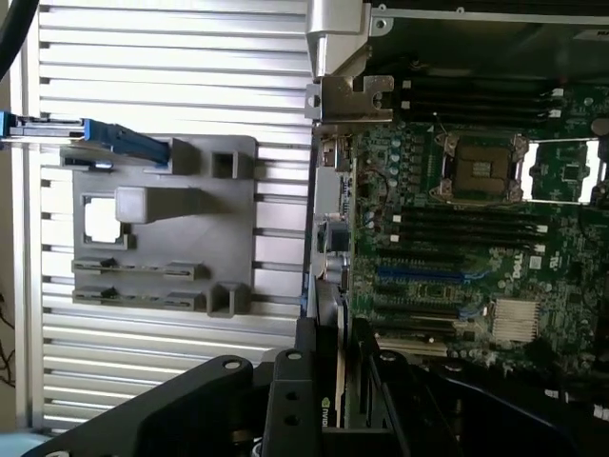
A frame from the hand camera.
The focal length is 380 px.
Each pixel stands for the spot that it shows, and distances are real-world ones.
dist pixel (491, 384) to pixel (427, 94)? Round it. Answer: 35 cm
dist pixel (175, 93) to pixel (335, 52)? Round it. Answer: 25 cm
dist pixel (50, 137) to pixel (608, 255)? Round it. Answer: 53 cm
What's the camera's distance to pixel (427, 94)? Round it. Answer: 38 cm
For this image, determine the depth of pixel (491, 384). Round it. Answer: 10 cm
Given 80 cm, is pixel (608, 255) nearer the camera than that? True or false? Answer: True
